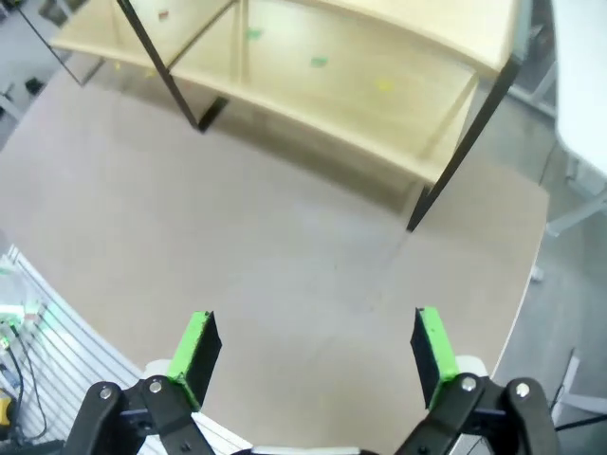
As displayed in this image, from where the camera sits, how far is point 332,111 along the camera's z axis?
1.290 feet

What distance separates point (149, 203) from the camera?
0.556m

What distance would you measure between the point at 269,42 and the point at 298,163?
20.2cm

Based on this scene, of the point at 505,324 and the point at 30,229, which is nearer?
the point at 505,324

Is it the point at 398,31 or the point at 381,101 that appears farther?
the point at 381,101

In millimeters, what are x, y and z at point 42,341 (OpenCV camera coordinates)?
(-500, 206, 496)

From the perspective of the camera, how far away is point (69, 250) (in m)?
0.544

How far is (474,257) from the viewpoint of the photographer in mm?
491

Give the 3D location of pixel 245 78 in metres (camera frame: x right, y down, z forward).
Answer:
(-0.077, -0.206, 0.417)

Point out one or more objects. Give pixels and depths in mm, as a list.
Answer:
- shelves (380, 57): 412 mm

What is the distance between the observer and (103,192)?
0.572 m

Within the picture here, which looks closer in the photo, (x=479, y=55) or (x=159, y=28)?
(x=479, y=55)

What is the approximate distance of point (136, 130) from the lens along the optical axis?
60.6 cm

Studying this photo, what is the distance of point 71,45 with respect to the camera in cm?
48.8

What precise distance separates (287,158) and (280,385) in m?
0.356

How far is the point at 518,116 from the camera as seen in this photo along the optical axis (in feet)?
5.186

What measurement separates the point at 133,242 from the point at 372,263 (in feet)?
1.301

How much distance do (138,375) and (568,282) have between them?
1746 millimetres
